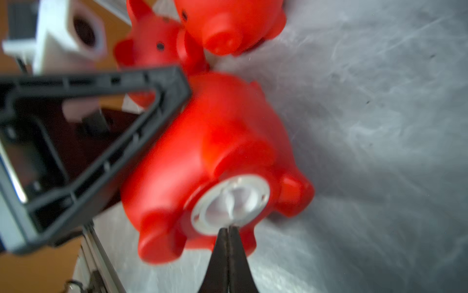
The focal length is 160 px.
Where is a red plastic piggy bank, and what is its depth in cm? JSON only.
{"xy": [228, 26], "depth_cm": 13.3}
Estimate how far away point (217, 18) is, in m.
0.132
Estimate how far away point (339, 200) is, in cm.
10.7
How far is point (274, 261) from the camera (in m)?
0.125
